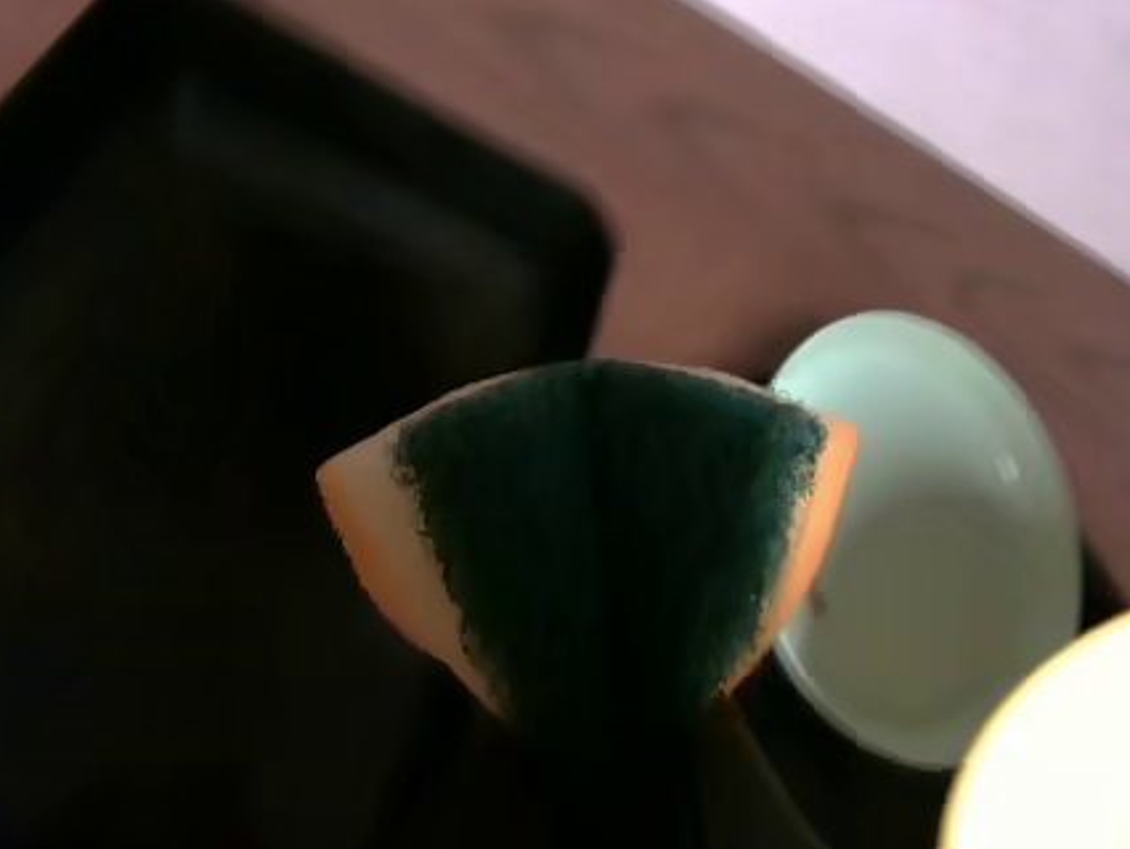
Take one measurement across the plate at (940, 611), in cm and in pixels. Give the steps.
Real size ≈ 18.5 cm
Edges: (924, 319), (928, 767)
Size in pixels = √((928 - 924)² + (767 - 319)²) = 448 px
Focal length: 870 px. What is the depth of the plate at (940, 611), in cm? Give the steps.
Depth = focal length × real size / size in pixels = 870 × 18.5 / 448 = 35.9 cm
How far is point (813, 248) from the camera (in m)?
0.45
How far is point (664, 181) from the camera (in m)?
0.42
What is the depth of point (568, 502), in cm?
7.8
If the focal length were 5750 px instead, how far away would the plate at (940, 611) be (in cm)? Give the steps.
Depth = focal length × real size / size in pixels = 5750 × 18.5 / 448 = 237.4 cm
